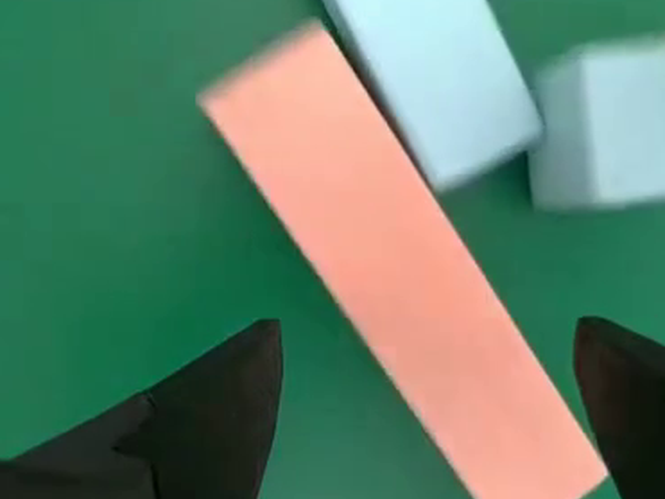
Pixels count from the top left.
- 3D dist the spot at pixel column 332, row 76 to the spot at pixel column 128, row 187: 55 mm.
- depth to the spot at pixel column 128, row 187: 136 mm.
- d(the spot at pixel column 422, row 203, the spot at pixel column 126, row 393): 82 mm.
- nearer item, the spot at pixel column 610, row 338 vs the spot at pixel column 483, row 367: The spot at pixel column 610, row 338.
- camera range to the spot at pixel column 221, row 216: 139 mm.
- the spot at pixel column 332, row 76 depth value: 116 mm.
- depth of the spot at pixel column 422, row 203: 120 mm.
